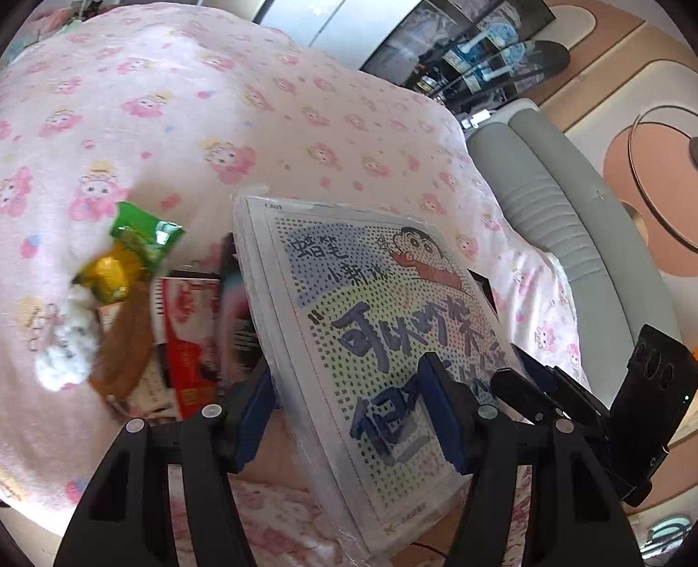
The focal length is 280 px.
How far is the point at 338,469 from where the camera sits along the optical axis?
8.4cm

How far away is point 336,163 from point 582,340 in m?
0.897

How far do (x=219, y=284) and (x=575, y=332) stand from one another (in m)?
0.865

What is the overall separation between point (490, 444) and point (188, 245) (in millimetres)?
322

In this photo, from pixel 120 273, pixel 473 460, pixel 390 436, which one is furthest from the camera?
pixel 120 273

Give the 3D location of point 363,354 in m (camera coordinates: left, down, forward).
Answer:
(-0.006, 0.029, 0.111)

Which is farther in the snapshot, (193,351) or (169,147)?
(169,147)

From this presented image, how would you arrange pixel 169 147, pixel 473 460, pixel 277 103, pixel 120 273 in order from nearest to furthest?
pixel 473 460 < pixel 120 273 < pixel 169 147 < pixel 277 103

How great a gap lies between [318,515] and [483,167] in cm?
143.9

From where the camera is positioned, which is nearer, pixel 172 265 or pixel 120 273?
pixel 120 273

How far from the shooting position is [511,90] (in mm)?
1560

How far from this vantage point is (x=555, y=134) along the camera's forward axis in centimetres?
95.6

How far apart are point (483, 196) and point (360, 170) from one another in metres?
0.513

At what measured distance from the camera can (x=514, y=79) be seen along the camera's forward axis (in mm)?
1440

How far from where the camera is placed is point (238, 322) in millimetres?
246

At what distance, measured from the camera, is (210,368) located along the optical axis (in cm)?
22.1

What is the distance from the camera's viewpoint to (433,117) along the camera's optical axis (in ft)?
3.285

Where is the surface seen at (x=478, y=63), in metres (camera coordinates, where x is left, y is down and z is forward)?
(-0.964, -1.638, 1.407)

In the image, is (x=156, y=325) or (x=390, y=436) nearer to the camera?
(x=390, y=436)

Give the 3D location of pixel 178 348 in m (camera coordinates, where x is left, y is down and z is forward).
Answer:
(0.152, 0.057, 0.209)

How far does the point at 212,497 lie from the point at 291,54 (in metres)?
1.034

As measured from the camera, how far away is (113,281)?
193 mm

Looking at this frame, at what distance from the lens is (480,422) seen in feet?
0.230
